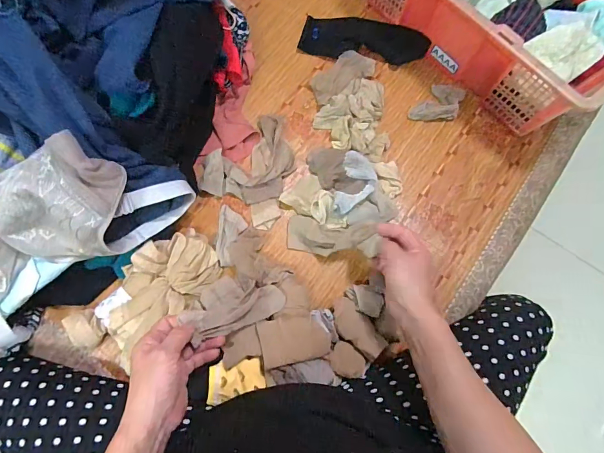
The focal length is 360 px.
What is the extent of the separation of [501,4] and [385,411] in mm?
701

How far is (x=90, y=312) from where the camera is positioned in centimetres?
54.6

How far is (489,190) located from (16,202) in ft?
2.34

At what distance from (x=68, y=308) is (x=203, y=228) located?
24.1 centimetres

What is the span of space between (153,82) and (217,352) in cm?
37.8

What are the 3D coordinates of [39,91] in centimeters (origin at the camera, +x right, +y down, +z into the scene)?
(-31.5, -16.3, 41.4)

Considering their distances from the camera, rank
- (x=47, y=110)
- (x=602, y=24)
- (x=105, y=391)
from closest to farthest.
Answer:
(x=47, y=110) < (x=105, y=391) < (x=602, y=24)

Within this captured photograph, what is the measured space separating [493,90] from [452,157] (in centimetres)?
13.3

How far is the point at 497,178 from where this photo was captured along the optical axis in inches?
25.53

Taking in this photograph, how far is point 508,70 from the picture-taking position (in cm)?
58.4

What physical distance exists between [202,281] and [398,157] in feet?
1.31

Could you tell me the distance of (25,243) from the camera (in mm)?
478

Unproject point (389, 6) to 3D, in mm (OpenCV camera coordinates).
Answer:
(167, -423, 679)

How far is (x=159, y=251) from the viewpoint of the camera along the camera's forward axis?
21.62 inches

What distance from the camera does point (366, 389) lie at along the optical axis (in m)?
0.53

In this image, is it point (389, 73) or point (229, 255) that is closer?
point (229, 255)

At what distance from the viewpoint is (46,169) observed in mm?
434

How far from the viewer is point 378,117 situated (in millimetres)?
660

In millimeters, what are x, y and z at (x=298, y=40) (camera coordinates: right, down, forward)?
(-8, -369, 698)

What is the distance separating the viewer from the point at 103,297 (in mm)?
574

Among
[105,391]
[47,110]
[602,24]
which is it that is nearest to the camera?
[47,110]

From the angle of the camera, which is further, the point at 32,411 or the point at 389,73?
the point at 389,73
